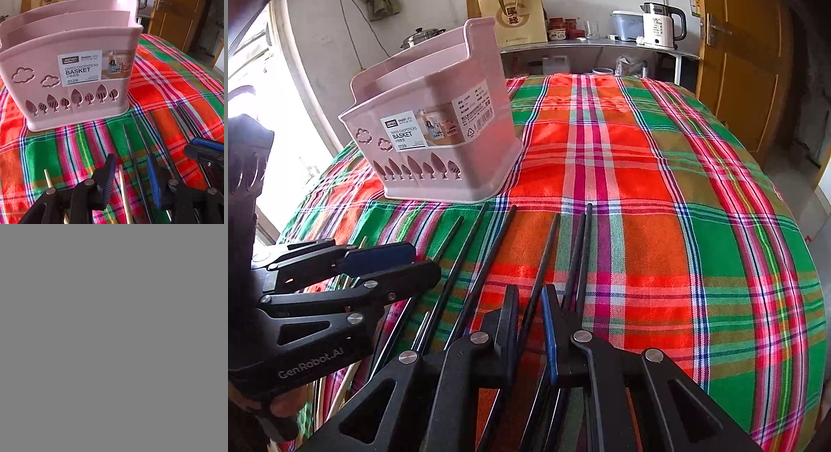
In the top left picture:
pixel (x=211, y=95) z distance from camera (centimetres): 21
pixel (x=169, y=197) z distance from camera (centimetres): 6
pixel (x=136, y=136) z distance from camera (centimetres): 15
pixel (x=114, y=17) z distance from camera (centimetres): 11
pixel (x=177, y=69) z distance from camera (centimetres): 26
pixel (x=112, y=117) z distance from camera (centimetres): 17
